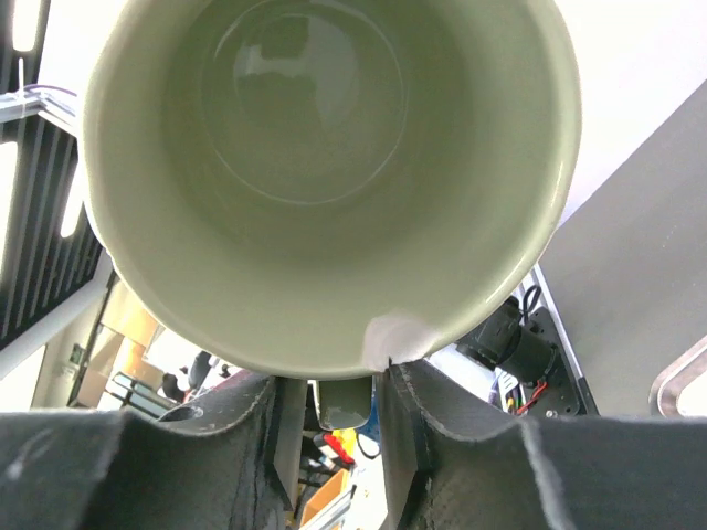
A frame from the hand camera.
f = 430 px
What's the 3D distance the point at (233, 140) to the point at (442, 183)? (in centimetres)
6.7 cm
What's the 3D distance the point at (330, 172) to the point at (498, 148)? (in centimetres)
5.9 cm
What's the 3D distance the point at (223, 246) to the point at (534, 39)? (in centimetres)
9.1 cm
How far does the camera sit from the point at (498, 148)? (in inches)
4.3 in
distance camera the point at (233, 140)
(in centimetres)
13.6 cm
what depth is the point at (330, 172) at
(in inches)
5.8 in
